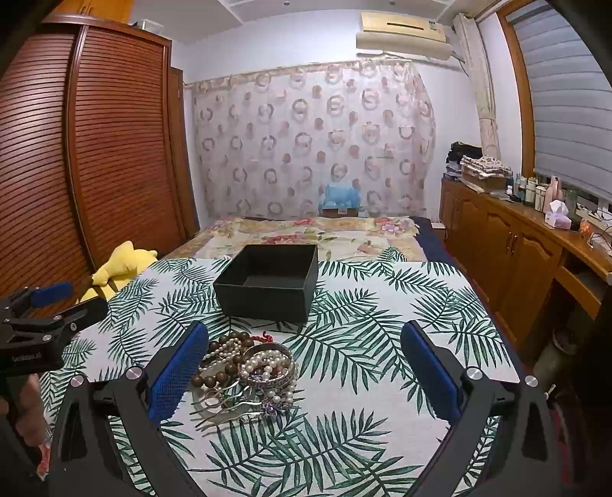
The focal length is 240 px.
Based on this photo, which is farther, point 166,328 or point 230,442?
point 166,328

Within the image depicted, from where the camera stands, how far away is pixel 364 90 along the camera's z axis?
165.0cm

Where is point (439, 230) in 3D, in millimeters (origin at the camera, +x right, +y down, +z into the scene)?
(1246, -253, 1924)

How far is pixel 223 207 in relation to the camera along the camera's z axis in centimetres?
232.2

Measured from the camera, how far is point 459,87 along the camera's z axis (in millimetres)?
1411

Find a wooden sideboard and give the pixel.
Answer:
(509, 245)

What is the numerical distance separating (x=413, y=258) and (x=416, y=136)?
138.7 centimetres

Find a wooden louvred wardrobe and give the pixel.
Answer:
(96, 153)

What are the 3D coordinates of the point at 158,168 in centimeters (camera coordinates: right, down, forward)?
(-85.3, -52.6, 111.4)

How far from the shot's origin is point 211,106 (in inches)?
72.82

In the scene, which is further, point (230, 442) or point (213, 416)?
point (213, 416)

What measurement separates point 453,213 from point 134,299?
2.16m

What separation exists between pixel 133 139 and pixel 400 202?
212.1cm

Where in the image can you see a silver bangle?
(285, 379)

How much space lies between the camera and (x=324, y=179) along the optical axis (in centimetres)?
208.9

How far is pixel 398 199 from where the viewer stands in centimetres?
201.8

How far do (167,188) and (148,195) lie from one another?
17.4cm

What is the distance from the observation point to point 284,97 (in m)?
1.77

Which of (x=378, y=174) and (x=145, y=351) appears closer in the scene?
(x=145, y=351)

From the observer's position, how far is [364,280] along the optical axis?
38.6cm
